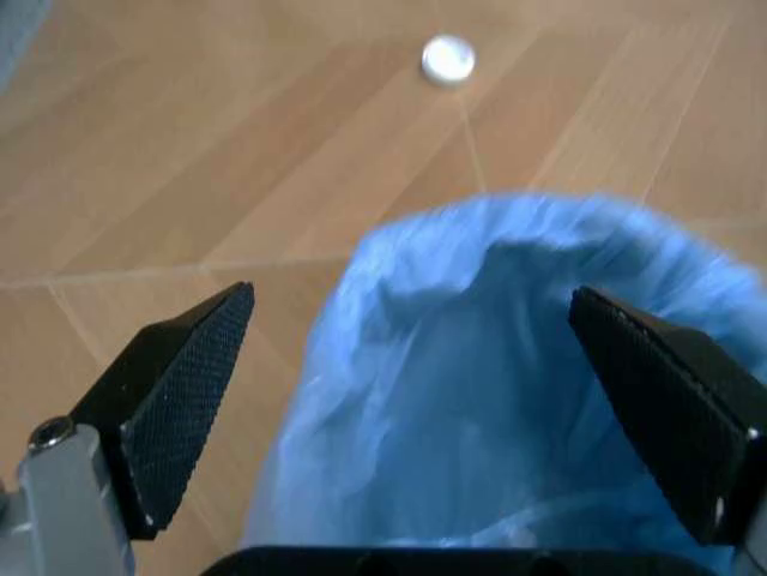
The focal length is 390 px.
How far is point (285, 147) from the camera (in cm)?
63.1
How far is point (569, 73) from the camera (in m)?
0.741
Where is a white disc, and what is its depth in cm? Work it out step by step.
Pixel: (447, 58)
Opposite edges: (422, 56), (474, 63)
Apparent size = sqrt((474 - 422)**2 + (63 - 56)**2) = 52 px
Physical size ~ 10.1 cm
Distance = focal length * physical size / apparent size = 390 * 10.1 / 52 = 75.8 cm
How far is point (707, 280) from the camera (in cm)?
20.0
